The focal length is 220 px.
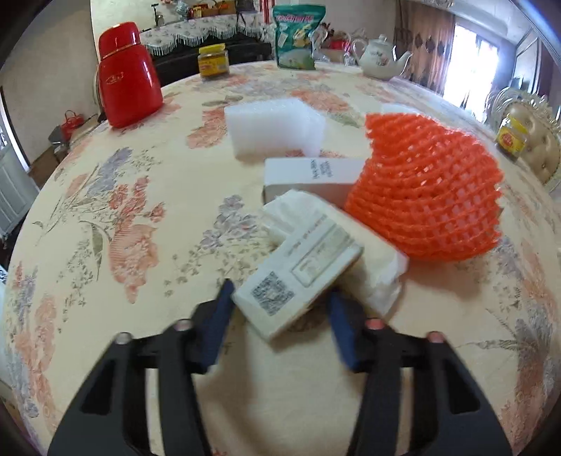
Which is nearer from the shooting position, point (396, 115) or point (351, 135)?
point (396, 115)

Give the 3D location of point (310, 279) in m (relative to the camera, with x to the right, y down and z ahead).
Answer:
(0.014, 0.022, 0.098)

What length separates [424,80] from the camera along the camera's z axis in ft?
9.994

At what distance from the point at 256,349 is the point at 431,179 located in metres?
0.135

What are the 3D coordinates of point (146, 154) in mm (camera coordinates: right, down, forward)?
(-177, -102, 235)

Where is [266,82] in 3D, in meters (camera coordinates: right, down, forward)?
(-0.031, -0.354, 0.426)

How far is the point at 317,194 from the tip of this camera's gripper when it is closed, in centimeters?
7.2

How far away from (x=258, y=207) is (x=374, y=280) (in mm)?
103

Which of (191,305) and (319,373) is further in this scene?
(191,305)

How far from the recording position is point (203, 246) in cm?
14.7

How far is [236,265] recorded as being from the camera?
139 millimetres

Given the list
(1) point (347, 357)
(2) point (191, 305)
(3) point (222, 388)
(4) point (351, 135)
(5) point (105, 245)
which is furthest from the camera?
(4) point (351, 135)

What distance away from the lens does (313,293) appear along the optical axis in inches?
3.79

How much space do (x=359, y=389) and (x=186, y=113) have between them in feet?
1.396

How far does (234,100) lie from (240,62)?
7.227ft

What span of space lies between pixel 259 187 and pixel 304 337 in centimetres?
12.7

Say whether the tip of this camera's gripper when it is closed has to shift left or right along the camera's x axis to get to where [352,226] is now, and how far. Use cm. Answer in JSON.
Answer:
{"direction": "right", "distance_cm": 4.4}

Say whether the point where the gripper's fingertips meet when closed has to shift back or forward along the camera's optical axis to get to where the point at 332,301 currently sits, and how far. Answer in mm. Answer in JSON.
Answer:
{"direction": "back", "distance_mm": 30}

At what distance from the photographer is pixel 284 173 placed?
158mm

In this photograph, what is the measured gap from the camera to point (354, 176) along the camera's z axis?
155 mm

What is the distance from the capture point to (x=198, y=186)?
18.8 cm

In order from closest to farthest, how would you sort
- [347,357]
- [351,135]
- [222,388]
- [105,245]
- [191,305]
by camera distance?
[347,357] → [222,388] → [191,305] → [105,245] → [351,135]

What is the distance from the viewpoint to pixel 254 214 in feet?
0.543

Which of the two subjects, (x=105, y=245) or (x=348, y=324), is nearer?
(x=348, y=324)

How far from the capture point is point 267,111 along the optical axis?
0.604 ft

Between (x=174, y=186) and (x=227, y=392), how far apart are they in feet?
0.589

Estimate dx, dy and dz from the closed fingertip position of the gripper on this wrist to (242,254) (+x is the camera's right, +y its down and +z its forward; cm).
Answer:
(-2.5, -1.9, 1.3)
